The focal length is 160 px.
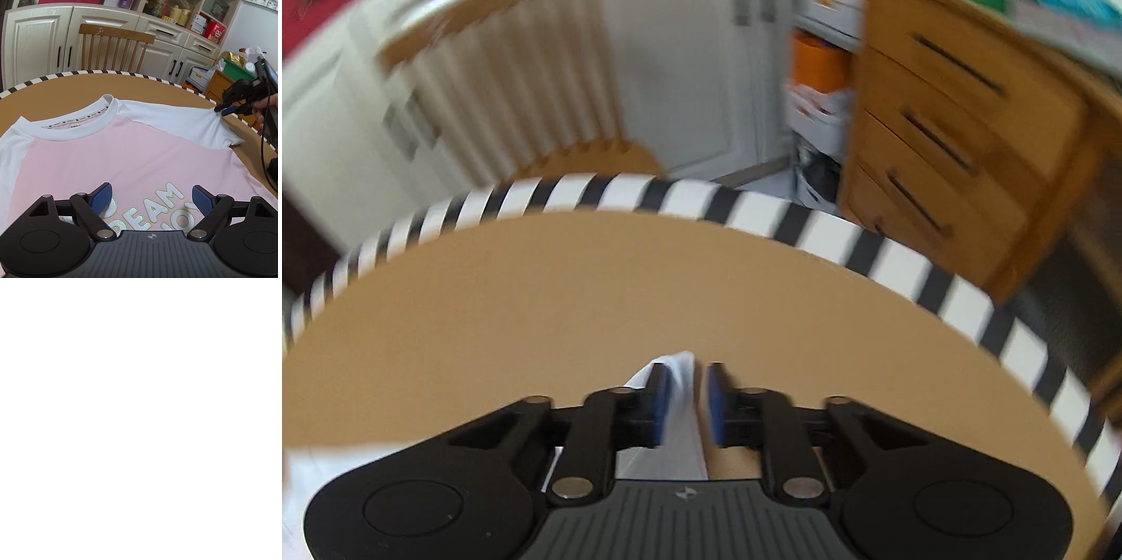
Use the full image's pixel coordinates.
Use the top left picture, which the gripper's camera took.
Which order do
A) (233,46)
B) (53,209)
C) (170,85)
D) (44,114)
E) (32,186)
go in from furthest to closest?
(233,46) > (170,85) > (44,114) > (32,186) > (53,209)

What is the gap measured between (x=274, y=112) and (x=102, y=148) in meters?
0.296

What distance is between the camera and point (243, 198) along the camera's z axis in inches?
7.92

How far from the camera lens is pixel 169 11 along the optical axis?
89.5 cm

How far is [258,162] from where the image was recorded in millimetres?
302

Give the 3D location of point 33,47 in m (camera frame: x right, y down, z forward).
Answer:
(-0.631, -0.544, 0.667)

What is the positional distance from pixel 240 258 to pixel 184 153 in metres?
0.206

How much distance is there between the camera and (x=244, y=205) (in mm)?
78

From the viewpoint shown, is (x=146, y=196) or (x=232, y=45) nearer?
(x=146, y=196)

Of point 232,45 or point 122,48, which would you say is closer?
point 122,48

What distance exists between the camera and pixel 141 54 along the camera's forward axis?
913mm

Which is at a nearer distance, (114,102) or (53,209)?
(53,209)

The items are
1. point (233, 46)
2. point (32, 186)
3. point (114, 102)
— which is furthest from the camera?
point (233, 46)

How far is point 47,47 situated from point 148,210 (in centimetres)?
100.4

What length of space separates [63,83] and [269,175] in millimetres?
532

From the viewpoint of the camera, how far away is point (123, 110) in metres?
0.281

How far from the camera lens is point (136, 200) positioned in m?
0.164

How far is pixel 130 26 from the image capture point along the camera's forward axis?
2.734 feet

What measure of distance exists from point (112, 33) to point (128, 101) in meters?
0.718

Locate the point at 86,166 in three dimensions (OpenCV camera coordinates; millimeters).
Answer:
(-61, 31, 179)

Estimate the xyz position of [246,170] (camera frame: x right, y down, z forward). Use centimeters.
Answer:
(19.6, 5.7, 24.0)

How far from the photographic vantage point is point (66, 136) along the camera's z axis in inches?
7.91

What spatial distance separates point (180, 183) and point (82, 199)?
0.454 feet
